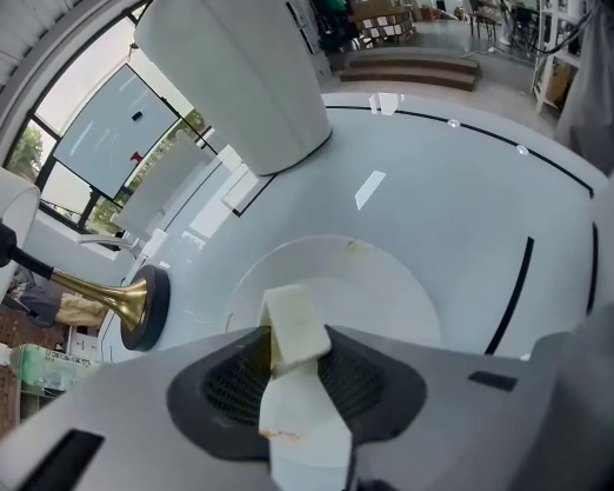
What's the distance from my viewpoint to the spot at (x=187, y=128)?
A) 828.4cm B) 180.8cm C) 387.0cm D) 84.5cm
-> B) 180.8cm
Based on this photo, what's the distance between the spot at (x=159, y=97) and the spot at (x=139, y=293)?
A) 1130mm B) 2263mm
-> B) 2263mm
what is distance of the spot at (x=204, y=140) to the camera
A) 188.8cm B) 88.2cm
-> A) 188.8cm
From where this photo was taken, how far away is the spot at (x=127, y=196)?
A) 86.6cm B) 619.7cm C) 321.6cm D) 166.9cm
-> D) 166.9cm
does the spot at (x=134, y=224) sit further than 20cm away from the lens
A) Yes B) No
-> A) Yes
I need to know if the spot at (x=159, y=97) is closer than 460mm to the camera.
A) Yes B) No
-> B) No
